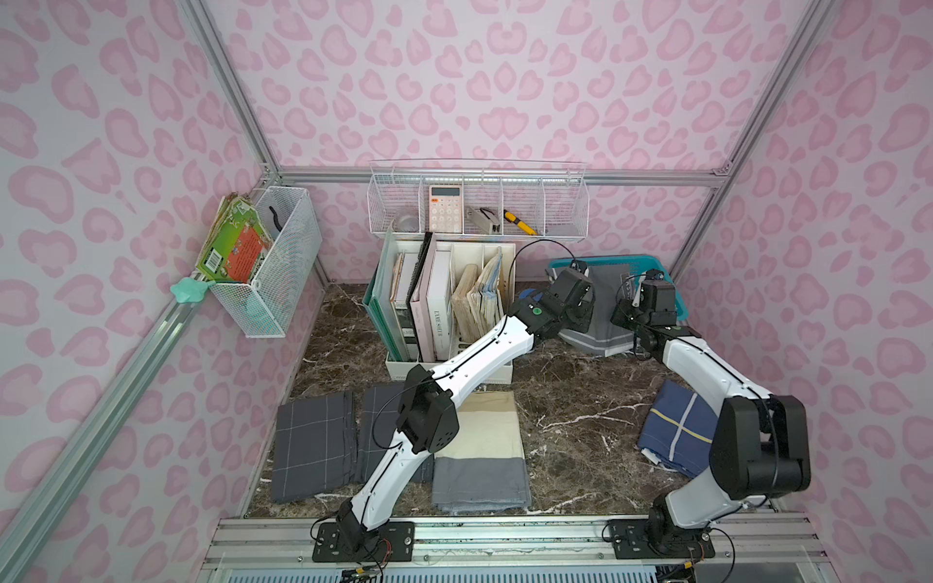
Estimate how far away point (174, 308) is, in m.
0.645
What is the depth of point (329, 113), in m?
0.870
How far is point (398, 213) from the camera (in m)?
0.986
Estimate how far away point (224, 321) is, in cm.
79.0
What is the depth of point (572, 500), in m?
0.802
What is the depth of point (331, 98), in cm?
85.0
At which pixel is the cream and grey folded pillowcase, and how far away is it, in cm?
(484, 469), 83.0 cm
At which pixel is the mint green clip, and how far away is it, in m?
(186, 292), 0.632 m
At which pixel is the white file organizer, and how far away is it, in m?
(451, 293), 0.933 m
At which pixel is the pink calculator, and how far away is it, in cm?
(446, 214), 96.6 cm
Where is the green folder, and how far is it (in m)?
(377, 303), 0.771 m
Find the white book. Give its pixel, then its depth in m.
(439, 296), 0.833 m
